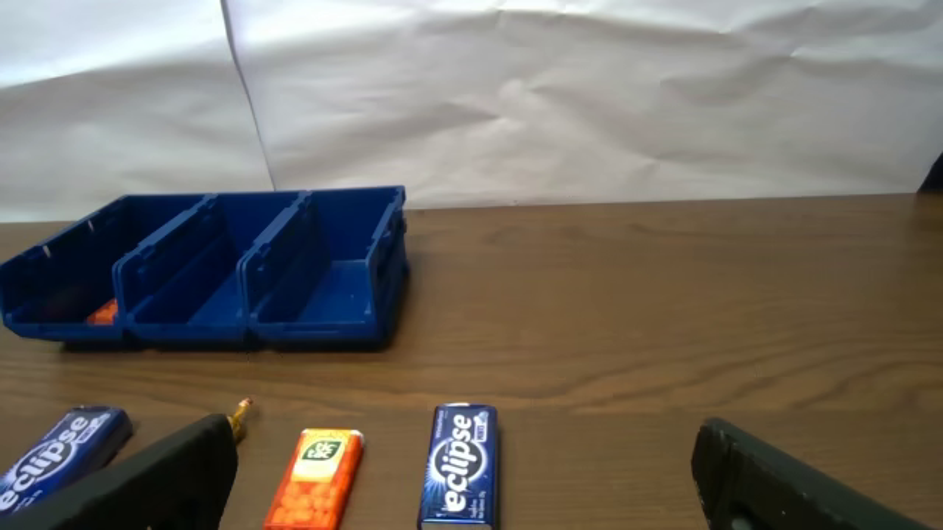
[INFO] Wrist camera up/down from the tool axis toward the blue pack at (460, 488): Down.
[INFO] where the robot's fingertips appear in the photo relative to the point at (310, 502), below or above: Above.
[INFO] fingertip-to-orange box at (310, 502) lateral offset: Left: 86 millimetres.
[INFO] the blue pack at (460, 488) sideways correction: Left: 6 millimetres.
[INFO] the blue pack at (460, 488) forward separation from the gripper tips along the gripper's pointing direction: 92 millimetres.
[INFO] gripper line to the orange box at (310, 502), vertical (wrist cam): Down: 155 millimetres.
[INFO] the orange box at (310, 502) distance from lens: 254 millimetres.
